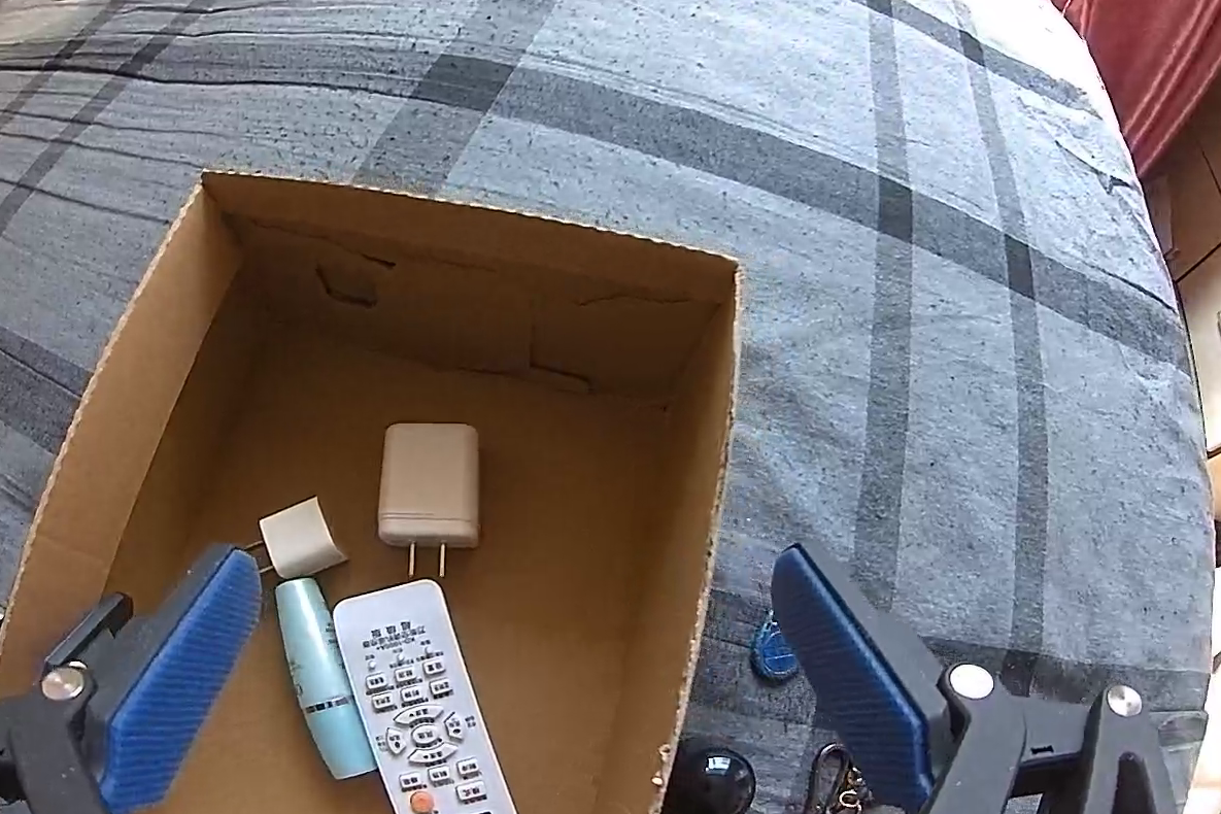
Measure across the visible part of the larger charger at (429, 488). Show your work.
Real size ≈ 5.3 cm
Edge pixels: (429, 424), (429, 546)
Apparent size = 546 - 424 = 122 px
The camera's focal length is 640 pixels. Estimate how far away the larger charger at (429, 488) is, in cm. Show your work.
Distance from the camera = focal length × real size / apparent size = 640 × 5.3 / 122 = 27.8 cm
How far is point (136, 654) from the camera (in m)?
0.074
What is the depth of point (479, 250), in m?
0.233
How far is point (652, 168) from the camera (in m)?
0.376
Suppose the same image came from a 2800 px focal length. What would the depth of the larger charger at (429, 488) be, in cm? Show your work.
Distance from the camera = focal length × real size / apparent size = 2800 × 5.3 / 122 = 121.6 cm
